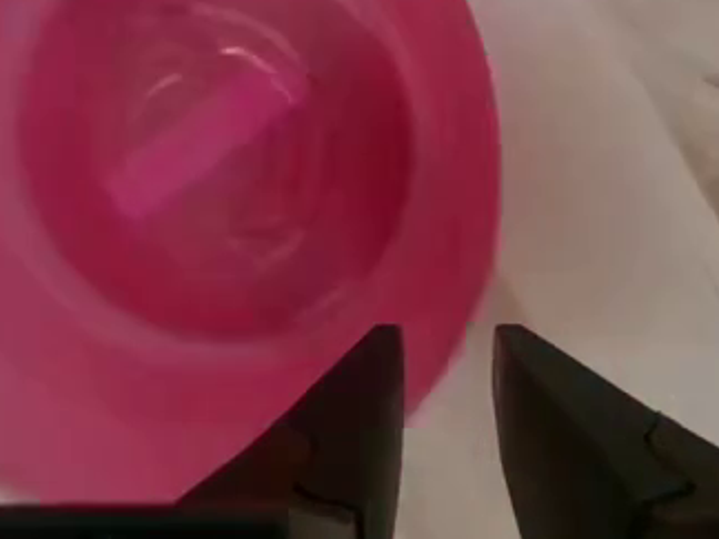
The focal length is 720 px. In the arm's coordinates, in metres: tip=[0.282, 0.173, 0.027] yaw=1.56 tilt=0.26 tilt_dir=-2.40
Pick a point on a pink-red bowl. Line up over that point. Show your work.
Pink-red bowl: at (129, 158)
Where the gripper would land: (478, 289)
Error right in the picture ≈ -0.075 m
Error up in the picture ≈ 0.026 m
Picture right, in the arm's axes = (cos(yaw), sin(yaw)) = (cos(1.56), sin(1.56)) = (0.011, 1.000)
Picture up, in the arm's axes = (-sin(yaw), cos(yaw)) = (-1.000, 0.011)
Move = error right · picture right + error up · picture up = -0.075 · (0.011, 1.000) + 0.026 · (-1.000, 0.011) = (-0.027, -0.075) m
Target = tip + move = (0.282, 0.173) + (-0.027, -0.075) = (0.255, 0.098) m
Distance to move = √((-0.027)² + (-0.075)²) = 0.080 m
Lined up to begin with (within 0.02 m)? 0.080 ≥ 0.02, so no
